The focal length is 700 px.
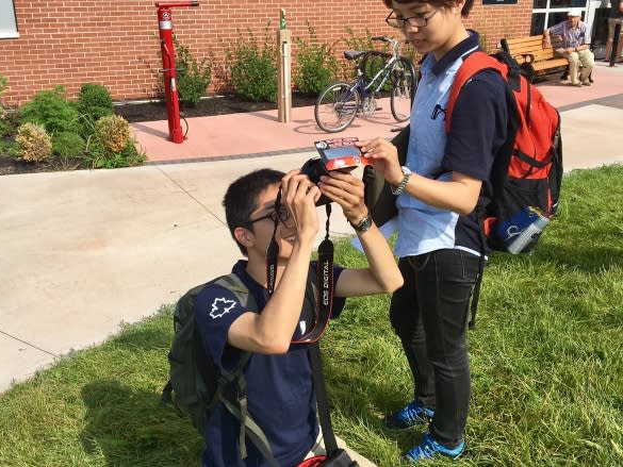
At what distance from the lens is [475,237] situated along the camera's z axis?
2.48 metres

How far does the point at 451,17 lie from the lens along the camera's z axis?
221cm

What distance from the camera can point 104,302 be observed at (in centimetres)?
450

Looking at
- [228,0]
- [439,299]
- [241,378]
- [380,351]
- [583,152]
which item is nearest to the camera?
[241,378]

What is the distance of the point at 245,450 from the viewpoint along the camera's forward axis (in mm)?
2031

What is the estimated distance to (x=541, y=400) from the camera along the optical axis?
10.7 ft

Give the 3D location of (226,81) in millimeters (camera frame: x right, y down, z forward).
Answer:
(-1414, -2530, 11595)

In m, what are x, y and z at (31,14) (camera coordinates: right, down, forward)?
(-3.94, -3.09, 9.86)

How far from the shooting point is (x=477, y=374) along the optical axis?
3547 millimetres

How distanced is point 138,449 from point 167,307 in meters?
1.41

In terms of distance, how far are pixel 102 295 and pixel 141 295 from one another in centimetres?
25

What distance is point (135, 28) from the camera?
34.9ft

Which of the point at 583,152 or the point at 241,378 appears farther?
the point at 583,152

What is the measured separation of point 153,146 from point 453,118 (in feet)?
21.9

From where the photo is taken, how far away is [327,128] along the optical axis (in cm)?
929

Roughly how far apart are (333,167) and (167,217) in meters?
4.44

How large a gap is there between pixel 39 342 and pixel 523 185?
2.88 m

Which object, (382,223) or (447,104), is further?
(382,223)

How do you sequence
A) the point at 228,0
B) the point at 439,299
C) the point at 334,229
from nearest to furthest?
the point at 439,299
the point at 334,229
the point at 228,0

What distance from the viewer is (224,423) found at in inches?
83.2

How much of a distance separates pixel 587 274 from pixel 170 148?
17.2 ft

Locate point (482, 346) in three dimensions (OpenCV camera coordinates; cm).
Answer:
(95, 62, 383)

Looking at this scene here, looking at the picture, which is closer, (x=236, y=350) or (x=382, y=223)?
(x=236, y=350)
